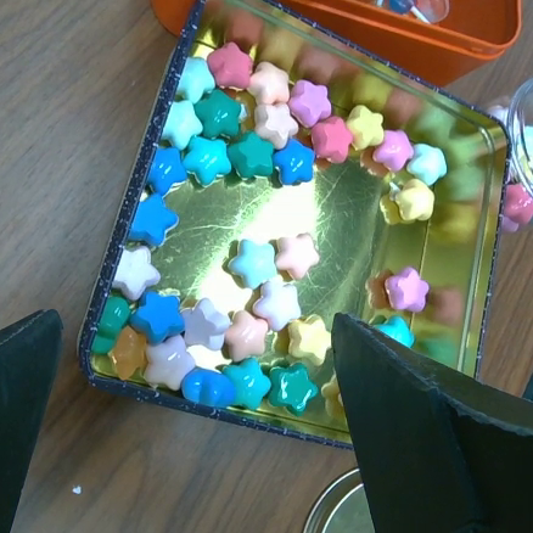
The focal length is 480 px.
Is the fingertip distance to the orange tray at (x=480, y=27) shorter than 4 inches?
no

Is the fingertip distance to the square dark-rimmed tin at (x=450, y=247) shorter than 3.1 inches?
no

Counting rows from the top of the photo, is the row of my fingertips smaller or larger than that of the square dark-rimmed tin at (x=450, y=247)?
larger

